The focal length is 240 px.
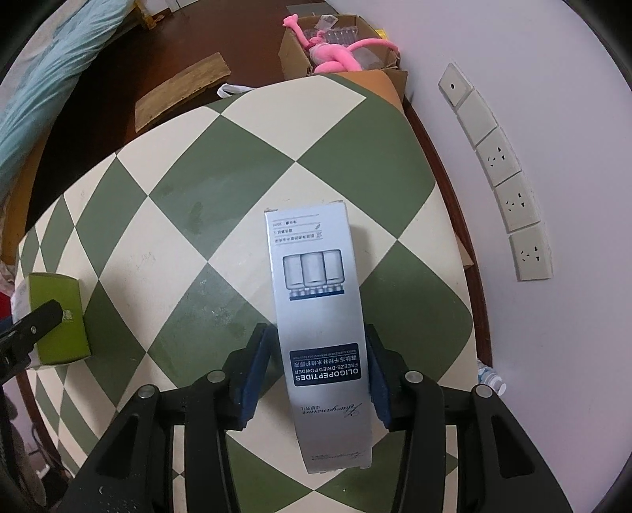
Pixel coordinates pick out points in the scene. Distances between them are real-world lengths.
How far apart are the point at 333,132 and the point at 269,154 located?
0.041m

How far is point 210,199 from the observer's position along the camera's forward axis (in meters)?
0.132

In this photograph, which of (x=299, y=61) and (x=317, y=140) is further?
(x=299, y=61)

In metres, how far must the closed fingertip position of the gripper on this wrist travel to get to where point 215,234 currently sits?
0.080

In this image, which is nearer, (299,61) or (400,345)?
(400,345)

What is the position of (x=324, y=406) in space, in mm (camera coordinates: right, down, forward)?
(4, 57, 89)

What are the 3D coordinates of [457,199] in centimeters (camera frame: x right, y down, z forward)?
(32.6, -15.7, 47.5)

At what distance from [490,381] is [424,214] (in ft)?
1.601

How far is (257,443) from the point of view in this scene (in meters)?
0.117

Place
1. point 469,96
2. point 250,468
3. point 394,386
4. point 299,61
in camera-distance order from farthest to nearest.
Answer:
point 299,61 → point 469,96 → point 250,468 → point 394,386

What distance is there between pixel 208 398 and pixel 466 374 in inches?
5.42

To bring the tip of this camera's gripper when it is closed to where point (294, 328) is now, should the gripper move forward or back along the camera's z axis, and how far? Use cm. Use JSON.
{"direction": "back", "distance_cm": 3.9}

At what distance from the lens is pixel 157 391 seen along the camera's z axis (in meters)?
0.063

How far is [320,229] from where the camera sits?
0.094 m

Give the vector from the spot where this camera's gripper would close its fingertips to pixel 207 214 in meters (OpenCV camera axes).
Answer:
(-0.064, -0.068, 0.002)

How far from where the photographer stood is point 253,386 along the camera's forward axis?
0.261 ft

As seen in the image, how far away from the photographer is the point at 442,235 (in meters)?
0.124

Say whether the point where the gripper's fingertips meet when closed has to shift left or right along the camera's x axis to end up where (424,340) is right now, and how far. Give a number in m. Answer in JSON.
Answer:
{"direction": "right", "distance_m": 0.059}

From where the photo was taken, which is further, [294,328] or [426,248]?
[426,248]

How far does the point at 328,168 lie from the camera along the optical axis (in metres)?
0.130

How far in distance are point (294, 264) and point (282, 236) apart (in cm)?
1.2

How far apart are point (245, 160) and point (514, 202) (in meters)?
0.408

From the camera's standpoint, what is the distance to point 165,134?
5.51 inches

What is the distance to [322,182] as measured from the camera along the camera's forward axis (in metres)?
0.130

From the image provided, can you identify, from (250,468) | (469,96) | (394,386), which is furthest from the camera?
(469,96)

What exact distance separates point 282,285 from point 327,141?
94mm

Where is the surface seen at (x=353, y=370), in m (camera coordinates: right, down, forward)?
(0.015, 0.041, 0.090)
